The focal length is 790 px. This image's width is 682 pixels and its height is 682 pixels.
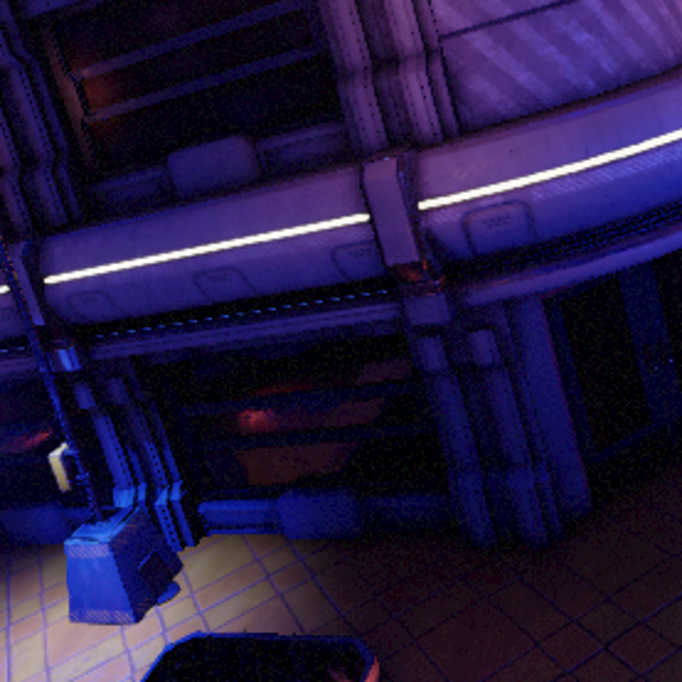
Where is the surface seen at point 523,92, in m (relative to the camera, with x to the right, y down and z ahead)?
(1.88, -2.59, 7.78)

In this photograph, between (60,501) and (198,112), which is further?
(60,501)

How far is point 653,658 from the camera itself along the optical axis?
24.9ft

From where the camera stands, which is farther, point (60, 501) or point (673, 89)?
point (60, 501)

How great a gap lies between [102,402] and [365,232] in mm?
5189

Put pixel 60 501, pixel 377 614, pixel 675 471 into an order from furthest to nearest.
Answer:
1. pixel 60 501
2. pixel 675 471
3. pixel 377 614

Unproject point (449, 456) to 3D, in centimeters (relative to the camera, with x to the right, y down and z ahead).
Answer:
(127, 125, 964)

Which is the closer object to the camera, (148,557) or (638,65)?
(638,65)

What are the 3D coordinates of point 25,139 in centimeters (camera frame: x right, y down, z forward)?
(-410, -266, 992)

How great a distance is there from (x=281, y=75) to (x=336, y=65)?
884 millimetres

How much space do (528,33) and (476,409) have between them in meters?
4.21

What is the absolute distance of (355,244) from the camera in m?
7.82

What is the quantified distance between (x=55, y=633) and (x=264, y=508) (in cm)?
291

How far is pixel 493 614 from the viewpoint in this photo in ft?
28.4

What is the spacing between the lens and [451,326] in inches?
344

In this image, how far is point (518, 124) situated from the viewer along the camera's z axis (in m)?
7.41

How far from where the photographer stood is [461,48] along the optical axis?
25.1ft

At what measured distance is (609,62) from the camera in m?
7.77

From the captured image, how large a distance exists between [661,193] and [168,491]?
7.49 m

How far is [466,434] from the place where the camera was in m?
9.31

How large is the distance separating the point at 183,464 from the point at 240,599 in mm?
2117

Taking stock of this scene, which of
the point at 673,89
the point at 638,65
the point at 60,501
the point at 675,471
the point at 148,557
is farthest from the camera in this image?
the point at 60,501

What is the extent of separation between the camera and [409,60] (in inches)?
300
